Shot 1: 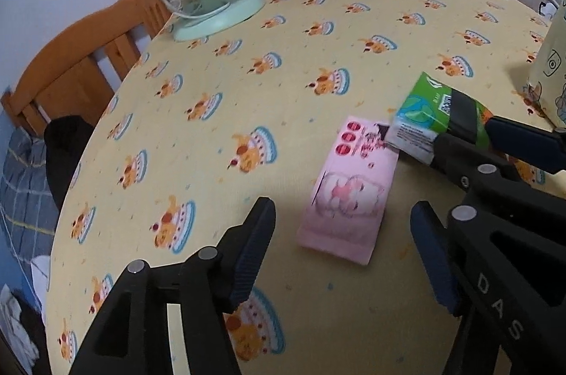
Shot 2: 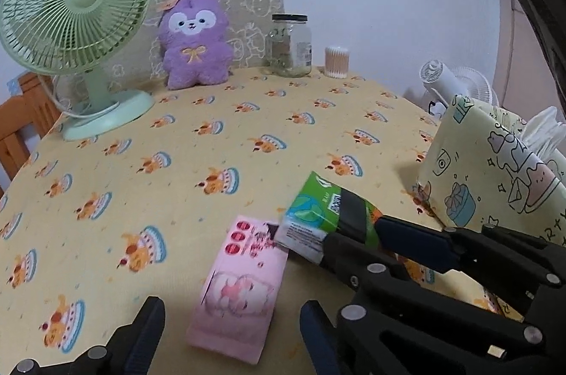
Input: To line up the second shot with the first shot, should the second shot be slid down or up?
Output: up
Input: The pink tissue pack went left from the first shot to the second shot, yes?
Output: yes
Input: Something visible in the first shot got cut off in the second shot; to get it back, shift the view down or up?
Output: down
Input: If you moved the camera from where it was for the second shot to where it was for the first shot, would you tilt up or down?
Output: down
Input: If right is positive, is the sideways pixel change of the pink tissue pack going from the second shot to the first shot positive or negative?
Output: positive
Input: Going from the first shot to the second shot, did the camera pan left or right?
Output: right
